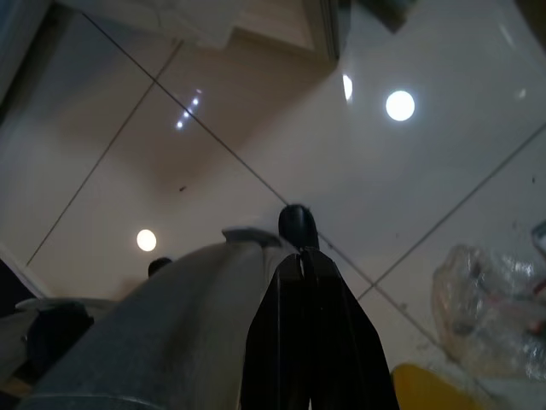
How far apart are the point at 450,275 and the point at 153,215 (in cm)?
57.2

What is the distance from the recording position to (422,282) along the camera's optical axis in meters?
0.603

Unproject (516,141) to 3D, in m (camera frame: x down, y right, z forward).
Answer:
(-0.097, 0.396, 0.560)

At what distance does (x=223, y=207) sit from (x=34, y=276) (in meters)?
0.501

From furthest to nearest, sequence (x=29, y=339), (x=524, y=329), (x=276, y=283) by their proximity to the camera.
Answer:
(x=524, y=329) → (x=29, y=339) → (x=276, y=283)

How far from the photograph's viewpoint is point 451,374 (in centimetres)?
60.5

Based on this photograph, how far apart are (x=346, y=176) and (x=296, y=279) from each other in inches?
21.74

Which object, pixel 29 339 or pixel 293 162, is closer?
pixel 29 339

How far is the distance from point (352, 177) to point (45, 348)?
0.499 m

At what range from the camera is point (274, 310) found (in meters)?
0.077

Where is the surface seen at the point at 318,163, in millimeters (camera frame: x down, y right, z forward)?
(-68, 82, 628)

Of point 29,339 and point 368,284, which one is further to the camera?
point 368,284

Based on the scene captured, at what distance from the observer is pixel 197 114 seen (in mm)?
669

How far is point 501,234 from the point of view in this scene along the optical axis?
56.6cm

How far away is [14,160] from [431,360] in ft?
3.225

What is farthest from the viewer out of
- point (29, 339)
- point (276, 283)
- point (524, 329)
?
point (524, 329)

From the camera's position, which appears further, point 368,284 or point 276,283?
point 368,284

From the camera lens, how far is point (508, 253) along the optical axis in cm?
56.3

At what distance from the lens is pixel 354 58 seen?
598 mm

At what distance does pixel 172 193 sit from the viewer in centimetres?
69.7

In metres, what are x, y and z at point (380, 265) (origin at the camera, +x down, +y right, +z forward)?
(0.115, 0.193, 0.619)

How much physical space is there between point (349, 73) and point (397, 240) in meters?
0.305

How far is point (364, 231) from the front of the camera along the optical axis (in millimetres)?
621
